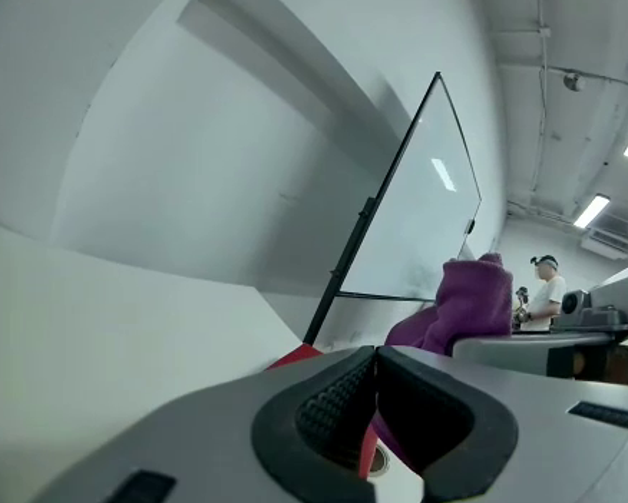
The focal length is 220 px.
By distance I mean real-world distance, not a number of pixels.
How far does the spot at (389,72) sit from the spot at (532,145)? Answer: 279.6 cm
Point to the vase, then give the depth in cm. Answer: I don't see any vase in this image.
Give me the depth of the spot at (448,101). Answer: 64.6 cm
